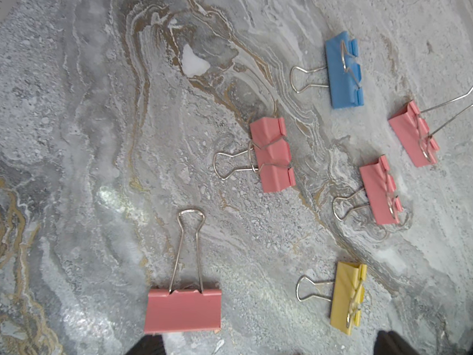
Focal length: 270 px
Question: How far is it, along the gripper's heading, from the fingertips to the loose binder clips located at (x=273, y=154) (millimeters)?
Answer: 124

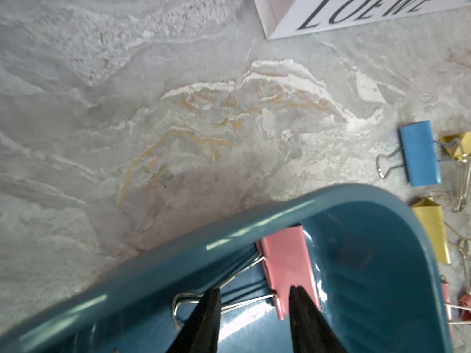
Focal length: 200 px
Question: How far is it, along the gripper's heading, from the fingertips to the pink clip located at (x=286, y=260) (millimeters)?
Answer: 19

